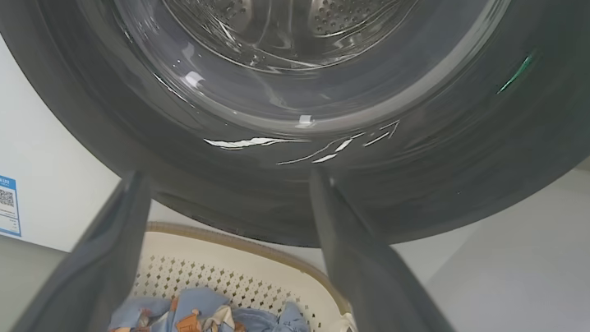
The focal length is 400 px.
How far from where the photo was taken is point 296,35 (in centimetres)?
37.6

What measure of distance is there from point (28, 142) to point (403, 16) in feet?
1.31

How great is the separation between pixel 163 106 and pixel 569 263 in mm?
990

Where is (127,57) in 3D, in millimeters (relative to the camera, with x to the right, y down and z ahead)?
(-149, -96, 340)

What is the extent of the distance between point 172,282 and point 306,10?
36.7cm

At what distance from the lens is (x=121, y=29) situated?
330 mm

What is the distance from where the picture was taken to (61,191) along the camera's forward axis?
17.59 inches

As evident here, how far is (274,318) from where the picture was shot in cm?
52.5

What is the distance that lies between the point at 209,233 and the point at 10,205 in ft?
0.83

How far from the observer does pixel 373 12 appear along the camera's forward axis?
0.36 metres

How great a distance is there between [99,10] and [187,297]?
1.069 feet

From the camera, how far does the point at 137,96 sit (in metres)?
0.36

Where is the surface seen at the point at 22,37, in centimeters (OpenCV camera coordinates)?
(-22.8, -10.7, 30.5)

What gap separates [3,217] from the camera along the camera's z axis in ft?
1.55

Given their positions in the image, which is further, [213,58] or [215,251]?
[215,251]

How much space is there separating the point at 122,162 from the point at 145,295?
22.2 centimetres

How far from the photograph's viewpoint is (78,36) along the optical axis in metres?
0.32

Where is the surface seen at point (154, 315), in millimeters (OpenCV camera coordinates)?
(-160, 171, 454)

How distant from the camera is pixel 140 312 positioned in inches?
17.54
